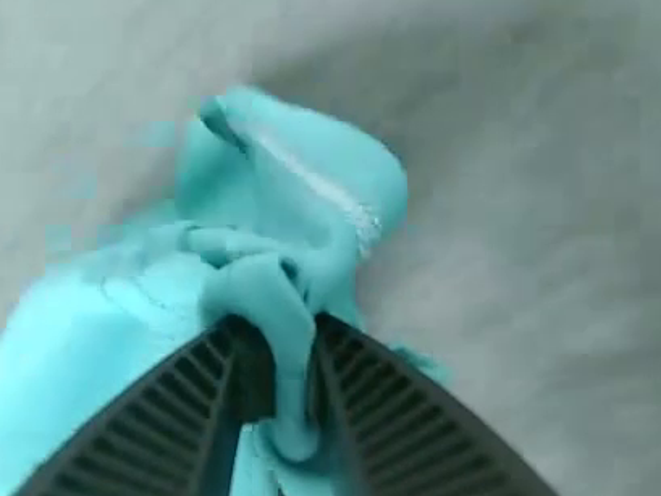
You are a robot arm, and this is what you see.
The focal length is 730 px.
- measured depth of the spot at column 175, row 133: 27.3 cm.
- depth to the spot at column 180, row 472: 9.4 cm.
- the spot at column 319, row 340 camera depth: 12.6 cm.
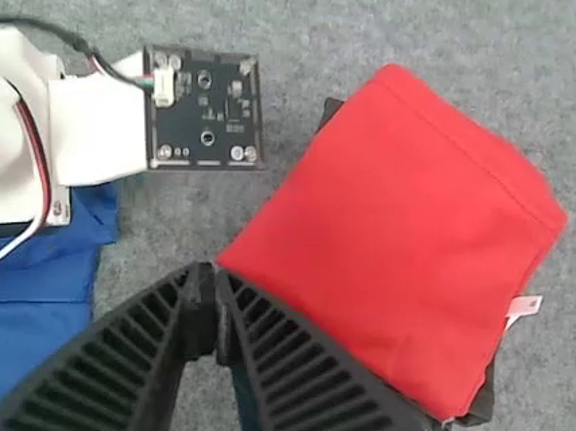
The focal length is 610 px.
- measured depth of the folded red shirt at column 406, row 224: 33.6 cm.
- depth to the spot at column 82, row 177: 19.8 cm.
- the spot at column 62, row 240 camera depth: 31.3 cm.
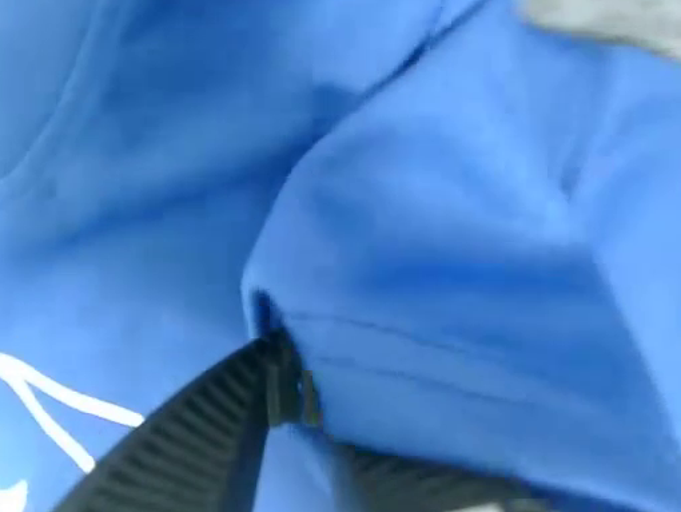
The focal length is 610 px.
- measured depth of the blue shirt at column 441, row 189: 12.3 cm.
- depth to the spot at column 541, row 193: 12.4 cm.
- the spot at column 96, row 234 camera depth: 13.8 cm.
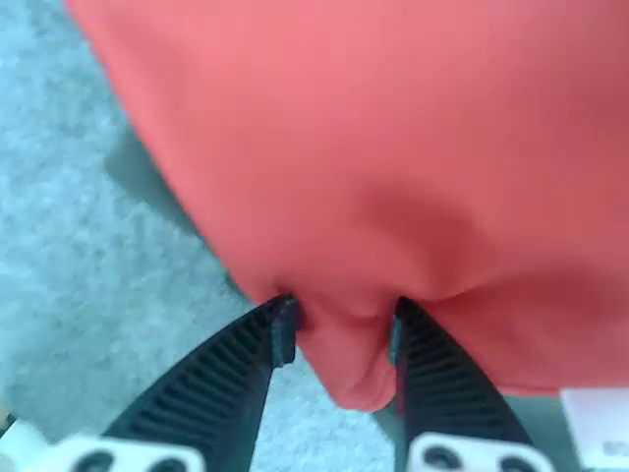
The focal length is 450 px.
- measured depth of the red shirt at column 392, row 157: 12.6 cm.
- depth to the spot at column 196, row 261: 15.8 cm.
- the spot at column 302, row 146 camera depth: 12.8 cm.
